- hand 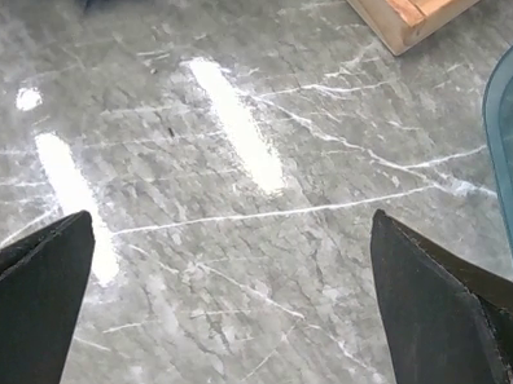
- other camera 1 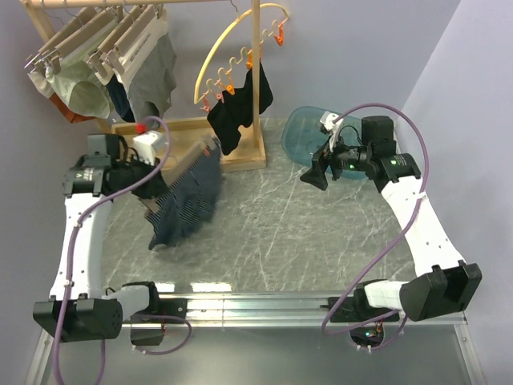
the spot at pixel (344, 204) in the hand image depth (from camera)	16.7 inches
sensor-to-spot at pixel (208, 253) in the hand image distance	16.5 inches
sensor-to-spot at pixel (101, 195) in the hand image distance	17.0 inches
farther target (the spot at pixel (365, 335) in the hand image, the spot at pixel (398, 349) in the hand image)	The spot at pixel (365, 335) in the hand image
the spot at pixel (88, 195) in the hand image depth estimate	17.0 inches
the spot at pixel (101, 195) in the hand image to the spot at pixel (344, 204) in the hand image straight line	8.0 inches
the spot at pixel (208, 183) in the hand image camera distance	16.9 inches
